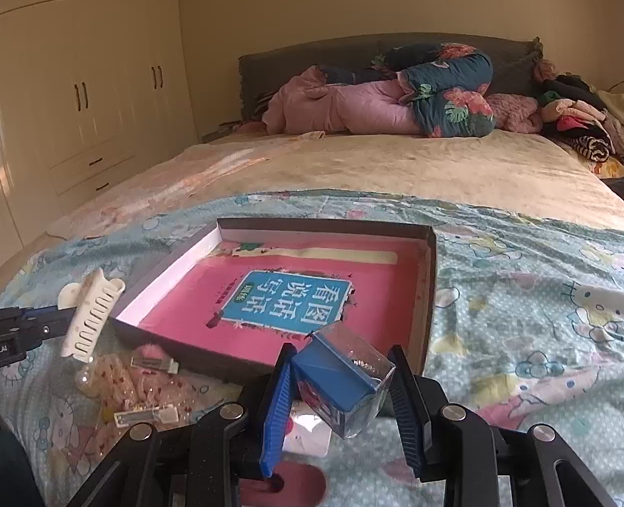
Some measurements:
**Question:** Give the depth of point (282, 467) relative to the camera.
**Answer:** about 14.4 centimetres

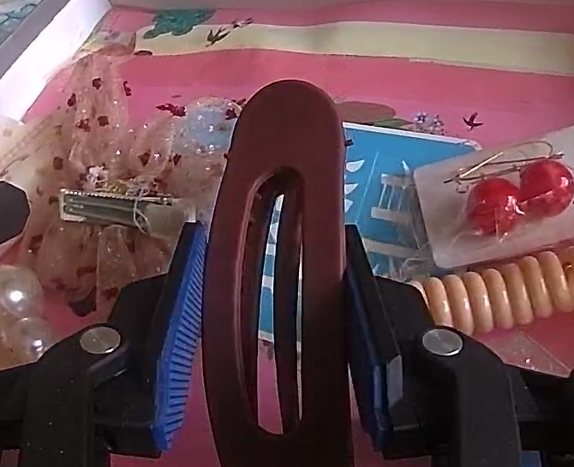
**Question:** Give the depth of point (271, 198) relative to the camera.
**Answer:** about 12.8 centimetres

